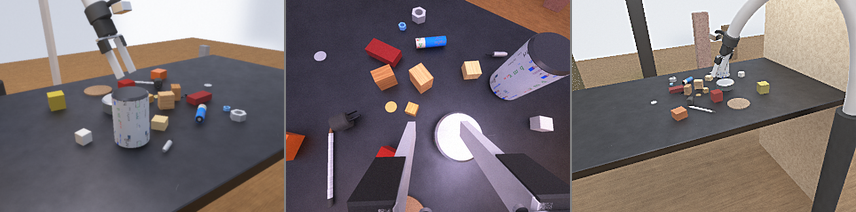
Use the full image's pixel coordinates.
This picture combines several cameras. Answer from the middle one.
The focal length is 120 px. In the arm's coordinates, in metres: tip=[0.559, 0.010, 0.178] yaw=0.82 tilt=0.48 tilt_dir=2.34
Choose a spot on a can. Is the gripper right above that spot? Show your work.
Can: pixel (451, 137)
Where the gripper would land: (432, 133)
Offset right in the picture ≈ 0.029 m
Offset up in the picture ≈ -0.010 m
Picture right, in the arm's axes = (cos(yaw), sin(yaw)) = (cos(0.82), sin(0.82)) = (0.682, 0.731)
Picture up, in the arm's axes = (-sin(yaw), cos(yaw)) = (-0.731, 0.682)
Move = offset right · picture right + offset up · picture up = 0.029 · (0.682, 0.731) + (-0.010) · (-0.731, 0.682) = (0.027, 0.014) m
Target = tip + move = (0.559, 0.010) + (0.027, 0.014) = (0.586, 0.024) m
Length of the move = √(0.027² + 0.014²) = 0.030 m
Lined up (within 0.02 m)? 0.030 ≥ 0.02, so no
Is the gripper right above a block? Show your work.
Block: pixel (411, 109)
Where the gripper would land: (432, 133)
Offset right in the picture ≈ -0.038 m
Offset up in the picture ≈ 0.044 m
Picture right, in the arm's axes = (cos(yaw), sin(yaw)) = (cos(0.82), sin(0.82)) = (0.682, 0.731)
Picture up, in the arm's axes = (-sin(yaw), cos(yaw)) = (-0.731, 0.682)
Move = offset right · picture right + offset up · picture up = -0.038 · (0.682, 0.731) + 0.044 · (-0.731, 0.682) = (-0.058, 0.002) m
Target = tip + move = (0.559, 0.010) + (-0.058, 0.002) = (0.501, 0.012) m
Length of the move = √((-0.058)² + 0.002²) = 0.058 m
Lined up (within 0.02 m)? 0.058 ≥ 0.02, so no
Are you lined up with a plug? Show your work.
Plug: pixel (342, 121)
Where the gripper would land: (432, 133)
Offset right in the picture ≈ -0.154 m
Offset up in the picture ≈ 0.021 m
Picture right, in the arm's axes = (cos(yaw), sin(yaw)) = (cos(0.82), sin(0.82)) = (0.682, 0.731)
Picture up, in the arm's axes = (-sin(yaw), cos(yaw)) = (-0.731, 0.682)
Move = offset right · picture right + offset up · picture up = -0.154 · (0.682, 0.731) + 0.021 · (-0.731, 0.682) = (-0.120, -0.098) m
Target = tip + move = (0.559, 0.010) + (-0.120, -0.098) = (0.439, -0.088) m
Length of the move = √((-0.120)² + (-0.098)²) = 0.155 m
Lined up (within 0.02 m)? 0.155 ≥ 0.02, so no
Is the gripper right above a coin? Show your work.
Coin: pixel (391, 107)
Where the gripper would land: (432, 133)
Offset right in the picture ≈ -0.081 m
Offset up in the picture ≈ 0.053 m
Picture right, in the arm's axes = (cos(yaw), sin(yaw)) = (cos(0.82), sin(0.82)) = (0.682, 0.731)
Picture up, in the arm's axes = (-sin(yaw), cos(yaw)) = (-0.731, 0.682)
Move = offset right · picture right + offset up · picture up = -0.081 · (0.682, 0.731) + 0.053 · (-0.731, 0.682) = (-0.094, -0.023) m
Target = tip + move = (0.559, 0.010) + (-0.094, -0.023) = (0.465, -0.013) m
Length of the move = √((-0.094)² + (-0.023)²) = 0.097 m
Lined up (within 0.02 m)? 0.097 ≥ 0.02, so no
